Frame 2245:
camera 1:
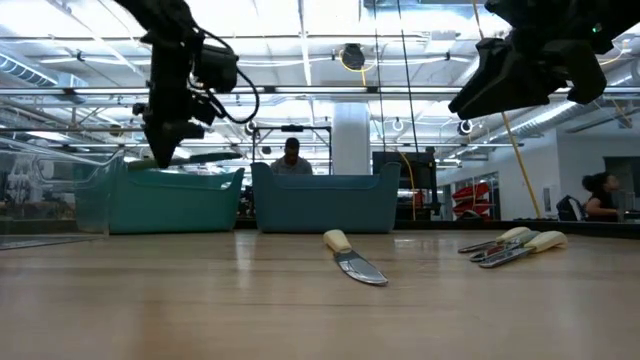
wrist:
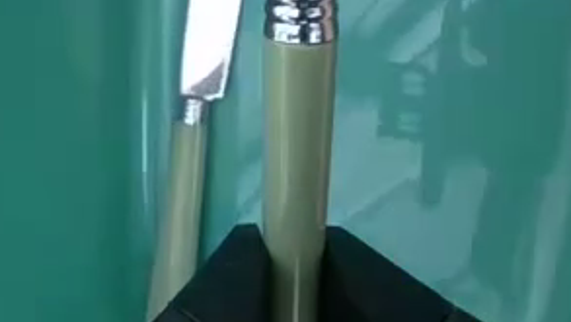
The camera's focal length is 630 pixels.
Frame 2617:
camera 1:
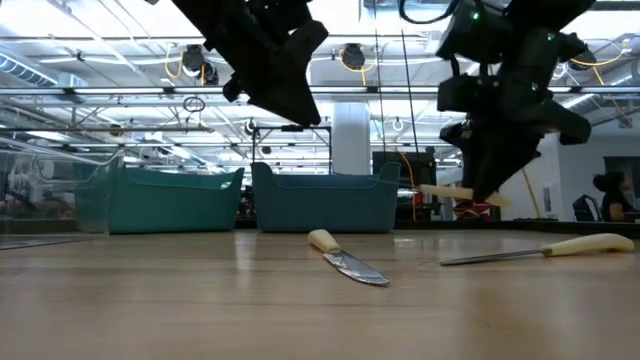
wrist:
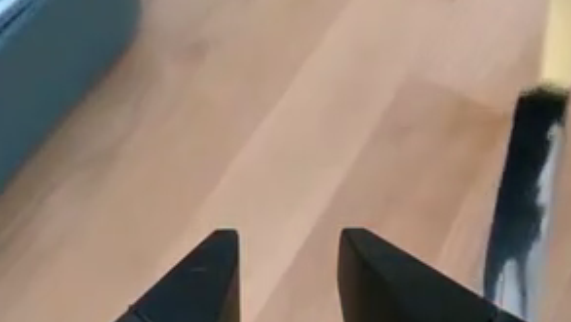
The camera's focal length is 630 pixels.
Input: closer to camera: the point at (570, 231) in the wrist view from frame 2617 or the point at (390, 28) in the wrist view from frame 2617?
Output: the point at (570, 231) in the wrist view from frame 2617
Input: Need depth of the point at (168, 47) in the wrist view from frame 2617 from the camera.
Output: 32.1 centimeters
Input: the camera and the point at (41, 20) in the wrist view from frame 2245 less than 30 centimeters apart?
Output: yes
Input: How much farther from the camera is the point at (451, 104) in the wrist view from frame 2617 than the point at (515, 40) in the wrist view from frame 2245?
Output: 10.0 centimeters
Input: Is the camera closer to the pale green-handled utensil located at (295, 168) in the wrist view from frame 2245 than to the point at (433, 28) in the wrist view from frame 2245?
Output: yes
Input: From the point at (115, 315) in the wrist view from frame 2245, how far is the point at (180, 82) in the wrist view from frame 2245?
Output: 9.1 centimeters
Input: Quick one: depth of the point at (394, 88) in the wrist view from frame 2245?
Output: 20.5 centimeters
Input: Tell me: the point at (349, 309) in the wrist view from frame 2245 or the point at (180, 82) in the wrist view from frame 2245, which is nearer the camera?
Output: the point at (349, 309) in the wrist view from frame 2245
